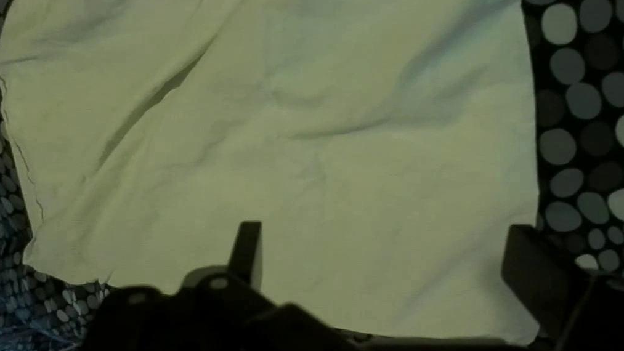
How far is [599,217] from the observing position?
0.289 m

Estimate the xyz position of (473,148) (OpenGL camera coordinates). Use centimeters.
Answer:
(10.2, 1.7, -29.1)

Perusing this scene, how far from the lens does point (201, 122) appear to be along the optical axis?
385 mm

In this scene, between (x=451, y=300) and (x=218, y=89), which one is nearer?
(x=451, y=300)

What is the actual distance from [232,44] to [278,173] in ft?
0.346

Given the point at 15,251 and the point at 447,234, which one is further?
the point at 15,251

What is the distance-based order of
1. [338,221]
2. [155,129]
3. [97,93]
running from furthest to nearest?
[97,93], [155,129], [338,221]

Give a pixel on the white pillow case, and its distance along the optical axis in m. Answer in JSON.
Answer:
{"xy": [281, 149], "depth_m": 0.353}

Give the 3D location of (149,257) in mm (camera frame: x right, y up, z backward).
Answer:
(-170, -86, -466)

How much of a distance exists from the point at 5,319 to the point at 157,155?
2.258ft

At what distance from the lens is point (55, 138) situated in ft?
1.780

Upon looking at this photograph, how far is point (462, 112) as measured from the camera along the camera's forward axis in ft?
0.957

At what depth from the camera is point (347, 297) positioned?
1.129 feet

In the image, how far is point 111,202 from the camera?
1.633 feet

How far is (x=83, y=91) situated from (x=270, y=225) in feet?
0.947

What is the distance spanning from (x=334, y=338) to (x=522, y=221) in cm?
23.3

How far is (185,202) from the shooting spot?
1.370ft

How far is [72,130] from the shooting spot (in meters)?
0.521
